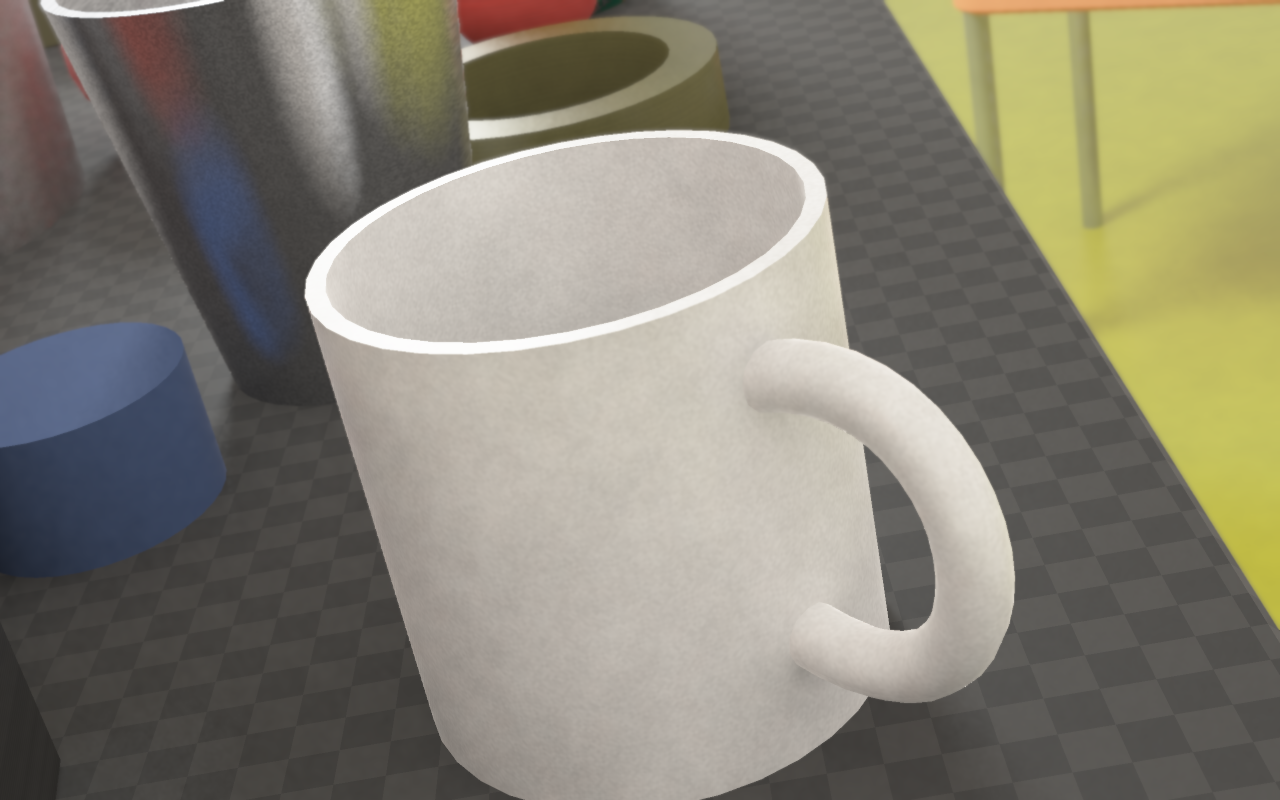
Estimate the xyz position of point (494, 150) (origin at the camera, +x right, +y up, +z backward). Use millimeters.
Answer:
(-40, 68, -470)

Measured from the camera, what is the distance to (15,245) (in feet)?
1.755

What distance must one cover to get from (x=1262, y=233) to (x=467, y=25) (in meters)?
1.891

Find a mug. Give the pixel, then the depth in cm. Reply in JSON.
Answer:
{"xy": [642, 467], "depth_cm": 22.9}

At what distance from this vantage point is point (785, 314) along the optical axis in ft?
0.766

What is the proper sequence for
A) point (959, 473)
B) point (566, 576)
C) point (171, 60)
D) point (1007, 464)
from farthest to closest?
1. point (171, 60)
2. point (1007, 464)
3. point (566, 576)
4. point (959, 473)

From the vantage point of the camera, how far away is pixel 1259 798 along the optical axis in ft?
0.770

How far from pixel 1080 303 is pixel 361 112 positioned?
1929mm

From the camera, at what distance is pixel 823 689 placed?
0.847 ft

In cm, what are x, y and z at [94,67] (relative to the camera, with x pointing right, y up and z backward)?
(-11.3, 6.9, -36.0)

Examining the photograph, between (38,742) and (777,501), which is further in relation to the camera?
(38,742)

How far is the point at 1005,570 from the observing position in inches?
8.52

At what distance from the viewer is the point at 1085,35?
2.250 meters

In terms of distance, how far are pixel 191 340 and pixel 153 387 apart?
0.100m

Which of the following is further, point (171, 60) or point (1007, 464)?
point (171, 60)

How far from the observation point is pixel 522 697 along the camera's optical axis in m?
0.251

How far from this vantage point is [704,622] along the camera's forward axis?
242 millimetres

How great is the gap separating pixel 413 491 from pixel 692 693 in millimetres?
49
